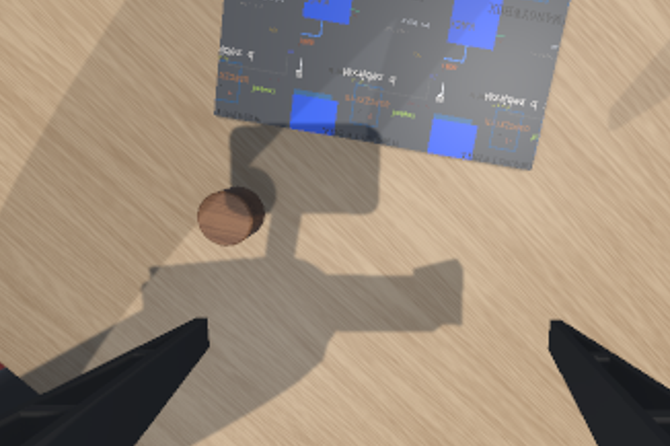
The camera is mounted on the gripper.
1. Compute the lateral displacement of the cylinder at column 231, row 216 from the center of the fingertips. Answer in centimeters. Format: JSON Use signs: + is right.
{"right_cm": -8.4}
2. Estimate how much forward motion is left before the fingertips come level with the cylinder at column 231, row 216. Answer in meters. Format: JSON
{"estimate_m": 0.102}
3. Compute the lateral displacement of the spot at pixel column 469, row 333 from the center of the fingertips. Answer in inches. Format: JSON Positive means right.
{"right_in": 1.8}
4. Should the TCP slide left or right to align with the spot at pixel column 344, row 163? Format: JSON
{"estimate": "left"}
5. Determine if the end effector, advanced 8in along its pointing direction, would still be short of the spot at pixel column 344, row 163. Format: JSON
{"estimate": false}
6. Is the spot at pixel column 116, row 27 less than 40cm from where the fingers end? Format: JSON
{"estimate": true}
